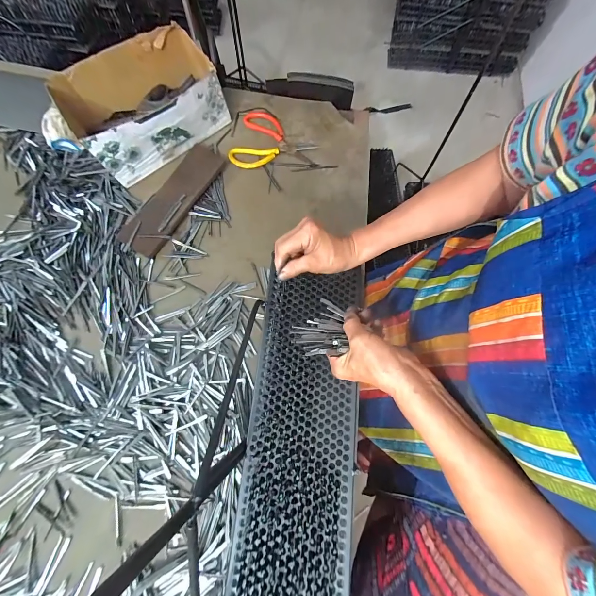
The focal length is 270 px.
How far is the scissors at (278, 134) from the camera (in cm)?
59.9
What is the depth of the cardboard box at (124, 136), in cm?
56.2
